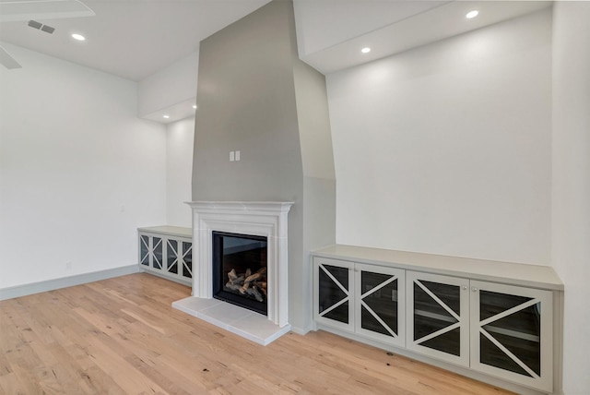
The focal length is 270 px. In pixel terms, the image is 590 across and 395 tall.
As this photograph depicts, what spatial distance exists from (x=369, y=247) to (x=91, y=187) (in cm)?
443

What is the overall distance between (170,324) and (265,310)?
1.02 meters

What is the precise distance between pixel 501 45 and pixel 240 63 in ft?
8.52

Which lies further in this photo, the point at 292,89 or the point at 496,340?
the point at 292,89

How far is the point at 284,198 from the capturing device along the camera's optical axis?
9.46ft

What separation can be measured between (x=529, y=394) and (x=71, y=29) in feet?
18.9

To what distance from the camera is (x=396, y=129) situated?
2.89 metres

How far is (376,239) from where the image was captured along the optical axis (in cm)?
301

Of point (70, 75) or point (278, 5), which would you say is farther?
point (70, 75)

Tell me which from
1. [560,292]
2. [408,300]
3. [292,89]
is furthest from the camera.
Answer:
[292,89]

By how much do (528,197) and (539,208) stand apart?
11 centimetres

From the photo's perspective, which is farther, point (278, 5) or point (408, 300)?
point (278, 5)

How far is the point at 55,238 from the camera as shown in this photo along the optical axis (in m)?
4.10

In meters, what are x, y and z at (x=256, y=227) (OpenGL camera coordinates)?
(-0.43, -0.33, -3.07)

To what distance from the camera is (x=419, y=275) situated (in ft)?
7.37

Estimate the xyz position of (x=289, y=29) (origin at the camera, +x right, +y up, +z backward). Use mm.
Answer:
(-52, 1741, -2846)

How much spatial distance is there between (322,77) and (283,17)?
2.46 ft

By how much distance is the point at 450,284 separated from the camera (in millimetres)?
2123

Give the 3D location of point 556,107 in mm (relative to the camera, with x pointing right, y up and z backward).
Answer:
(1903, 654, -2002)

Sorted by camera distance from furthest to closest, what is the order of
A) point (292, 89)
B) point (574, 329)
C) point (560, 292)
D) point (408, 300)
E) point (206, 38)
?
point (206, 38) > point (292, 89) > point (408, 300) > point (560, 292) > point (574, 329)

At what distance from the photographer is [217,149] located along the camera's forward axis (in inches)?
138

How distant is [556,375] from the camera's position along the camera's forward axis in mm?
1769

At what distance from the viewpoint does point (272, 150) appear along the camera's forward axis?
297cm
